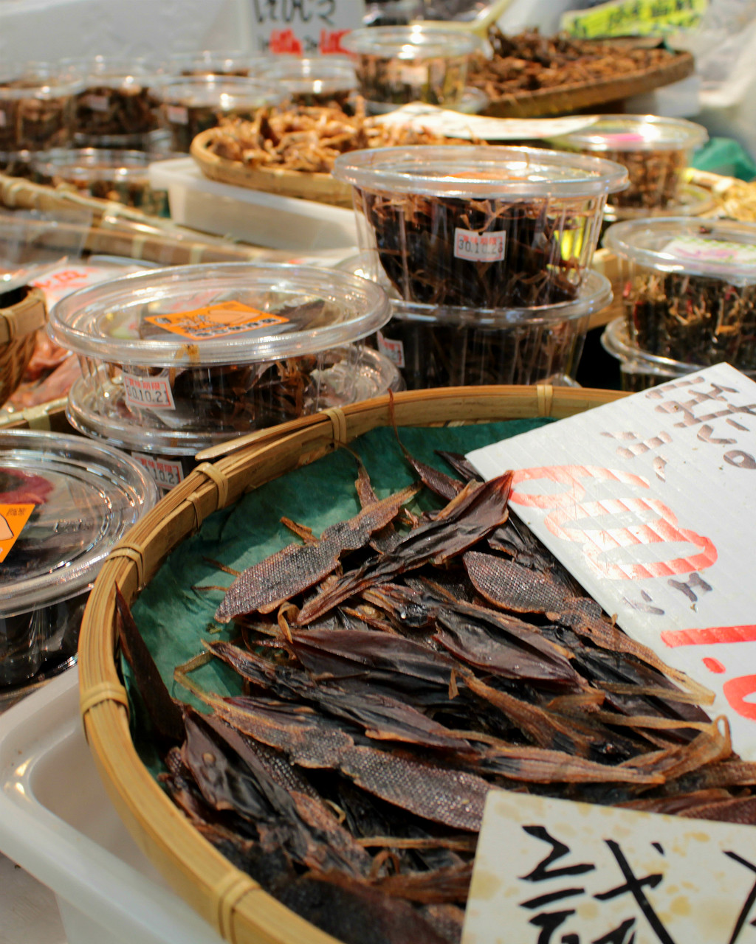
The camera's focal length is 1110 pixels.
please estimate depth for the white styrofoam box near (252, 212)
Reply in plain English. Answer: About 66.5 cm.
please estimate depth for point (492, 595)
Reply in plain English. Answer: About 38.0 cm.
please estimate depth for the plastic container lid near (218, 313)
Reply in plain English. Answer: About 45.4 cm.
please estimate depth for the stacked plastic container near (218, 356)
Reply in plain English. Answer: About 41.9 cm.
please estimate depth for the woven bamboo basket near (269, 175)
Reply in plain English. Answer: About 64.8 cm.
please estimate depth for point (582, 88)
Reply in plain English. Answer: About 77.1 cm.
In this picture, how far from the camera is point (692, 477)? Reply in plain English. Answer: It's 40.5 cm away.
